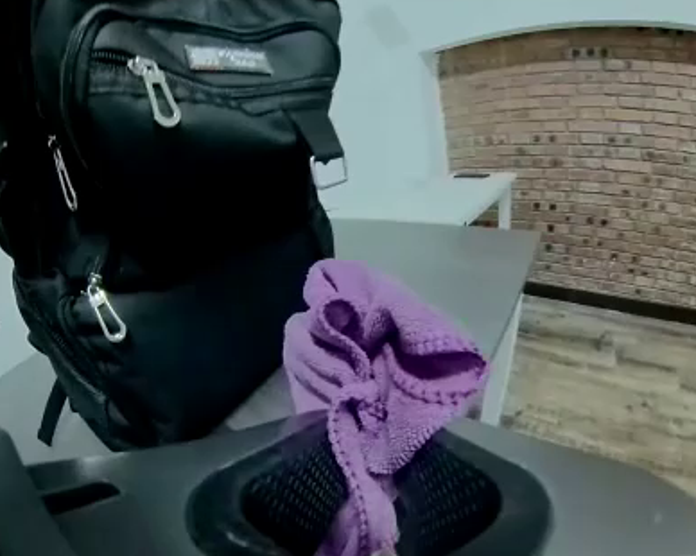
### For my depth test, please say which of the spot at pixel (573,409) and the spot at pixel (402,43) is the farther object.
the spot at pixel (402,43)

### Less than 30 in between the lens and the spot at pixel (445,60)?
no

### Along the viewing direction, how far away is the spot at pixel (356,176)? Roughly is fine.
45 in

### Can you tell how far the spot at pixel (623,327) is from the camera? Roughly is fine.
40 in

### Please tell me the depth of the spot at pixel (558,244) as seen from the camera. Roughly is fine.
49 in

### What distance separates the spot at pixel (146,347) from the camera? Roughly is fine.
6 in

### What's the spatial distance between the spot at pixel (573,409) and the spot at pixel (623,327)? Roughly is fine.
27 in

